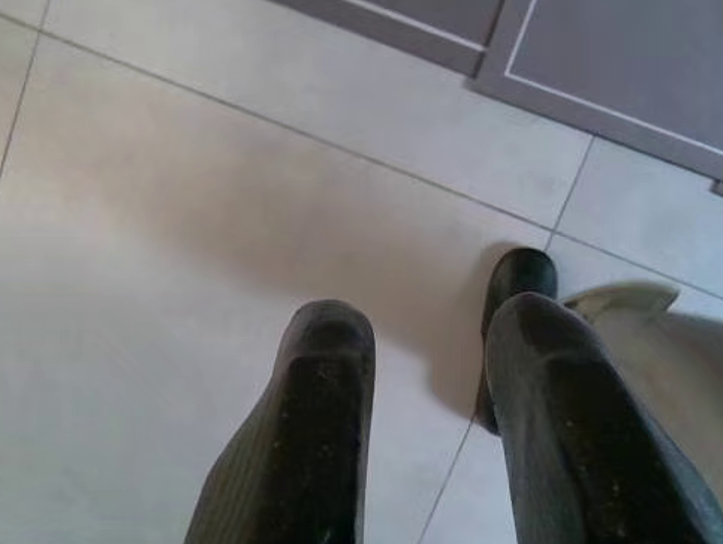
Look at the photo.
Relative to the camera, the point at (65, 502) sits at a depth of 73 centimetres.
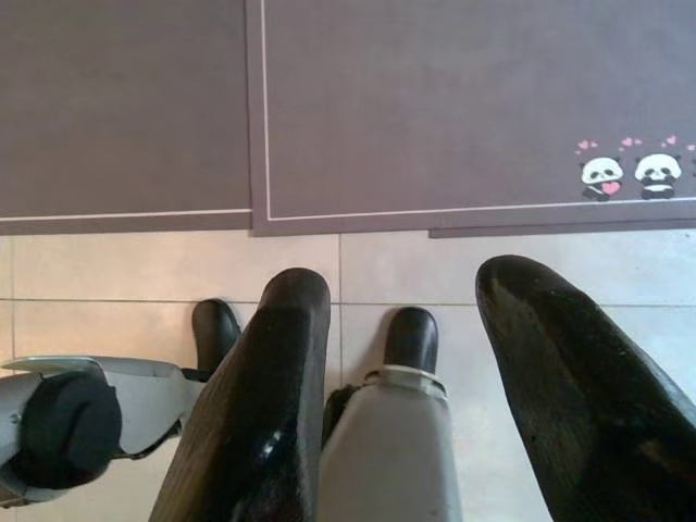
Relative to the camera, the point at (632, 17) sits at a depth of 58 centimetres.
